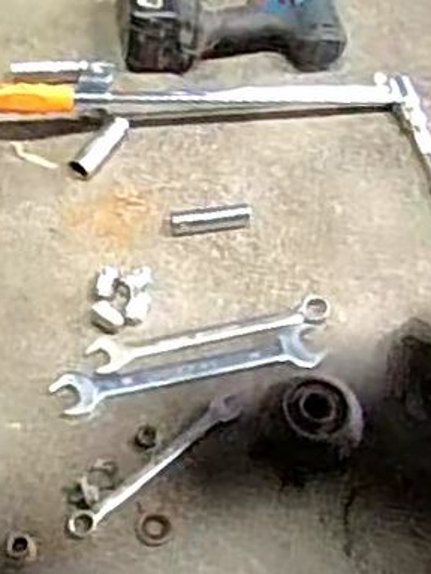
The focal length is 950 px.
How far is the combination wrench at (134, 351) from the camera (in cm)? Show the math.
Opposite edges: (85, 354), (328, 301)
Physical size across the view: about 23.1 cm
Apparent size = sqrt((328 - 85)^2 + (354 - 301)^2) = 249 px
Distance = focal length * physical size / apparent size = 950 * 23.1 / 249 = 88.1 cm
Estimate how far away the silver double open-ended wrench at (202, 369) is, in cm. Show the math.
Opposite edges: (52, 393), (306, 340)
Physical size across the view: about 23.5 cm
Apparent size = sqrt((306 - 52)^2 + (393 - 340)^2) = 259 px
Distance = focal length * physical size / apparent size = 950 * 23.5 / 259 = 86.2 cm
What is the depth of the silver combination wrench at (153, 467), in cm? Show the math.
Opposite edges: (67, 533), (239, 397)
Physical size across the view: about 18.5 cm
Apparent size = sqrt((239 - 67)^2 + (533 - 397)^2) = 219 px
Distance = focal length * physical size / apparent size = 950 * 18.5 / 219 = 80.3 cm
